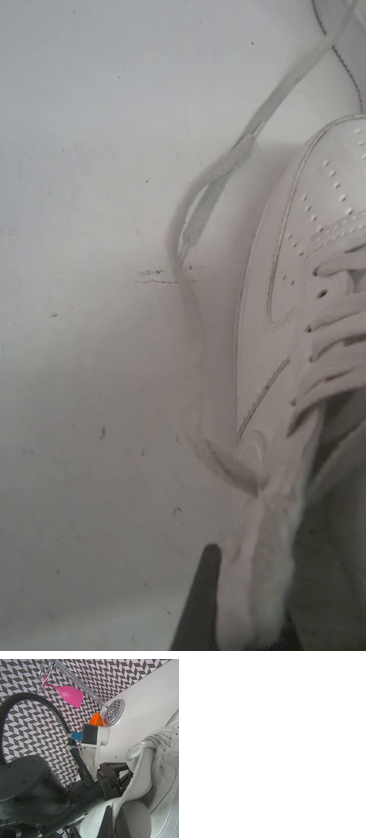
| nearest to cam (the point at x=126, y=730|the point at x=61, y=768) | the point at x=126, y=730 |
| deeper object, the point at x=94, y=677 vs the point at x=140, y=682 | the point at x=94, y=677 |
| distance the point at x=36, y=721 to the point at x=126, y=730 | 19.4 in |
